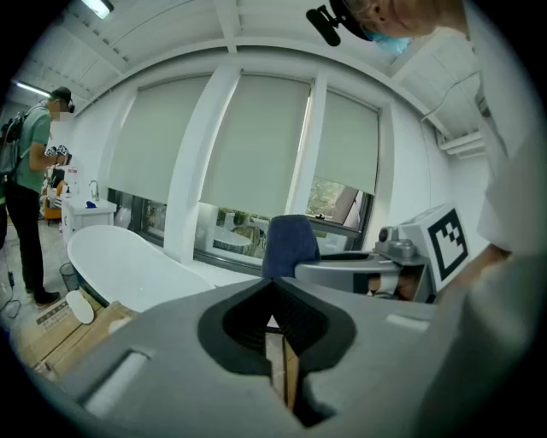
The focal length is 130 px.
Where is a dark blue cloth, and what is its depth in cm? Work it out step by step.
Pixel: (291, 242)
Edges: (266, 246), (317, 246)
Apparent size = 317 - 266 = 51 px
Physical size: about 6.5 cm
Depth = focal length * physical size / apparent size = 130 * 6.5 / 51 = 16.6 cm
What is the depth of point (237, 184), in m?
1.072
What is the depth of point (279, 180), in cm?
108.1
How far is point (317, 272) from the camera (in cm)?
13.0
